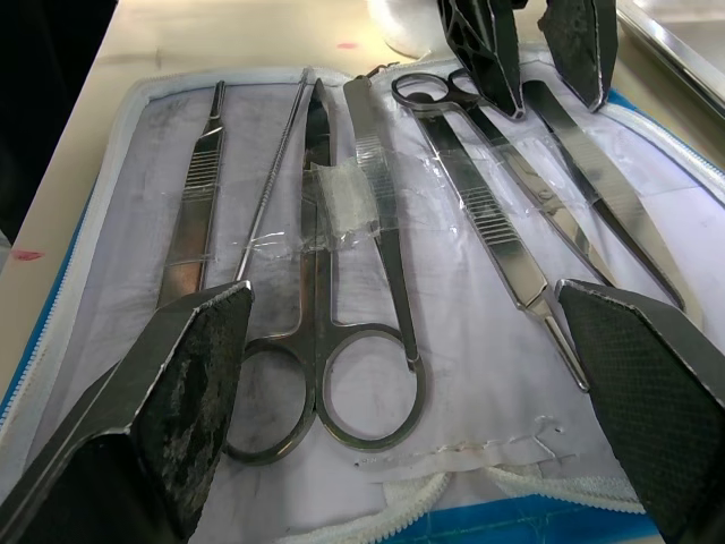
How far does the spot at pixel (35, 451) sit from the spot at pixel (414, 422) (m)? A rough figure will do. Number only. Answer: 0.07
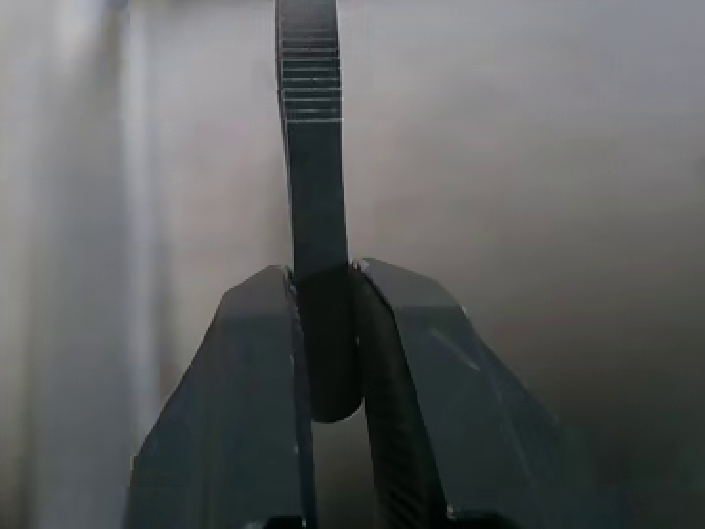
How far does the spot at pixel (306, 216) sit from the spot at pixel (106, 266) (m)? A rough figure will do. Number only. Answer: 0.06
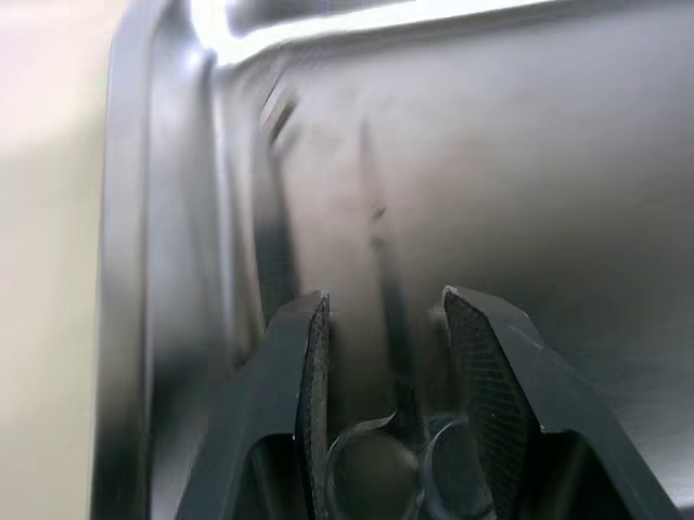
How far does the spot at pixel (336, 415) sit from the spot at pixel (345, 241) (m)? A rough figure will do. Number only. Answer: 0.04
